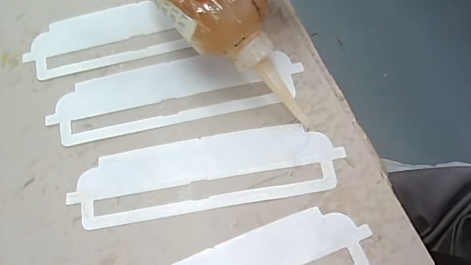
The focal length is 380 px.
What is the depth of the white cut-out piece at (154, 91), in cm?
29.7
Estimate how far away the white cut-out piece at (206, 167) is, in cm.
27.5
